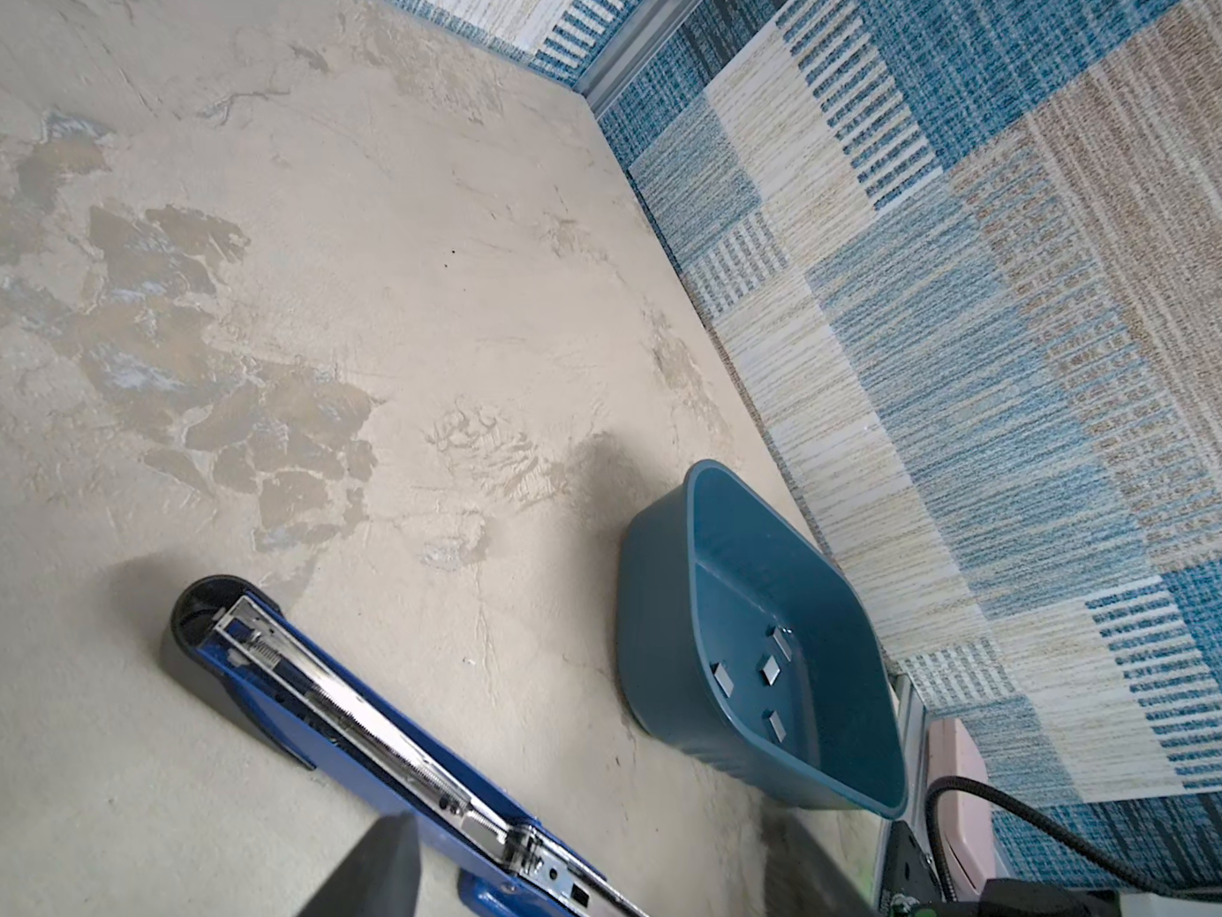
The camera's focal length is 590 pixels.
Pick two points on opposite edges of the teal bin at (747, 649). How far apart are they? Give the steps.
Physical size: about 24.9 cm
Edge pixels: (624, 541), (905, 798)
Size in pixels = sqrt((905 - 624)^2 + (798 - 541)^2) = 381 px
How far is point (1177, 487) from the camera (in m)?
0.520
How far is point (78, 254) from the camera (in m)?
0.214
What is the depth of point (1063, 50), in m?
0.487
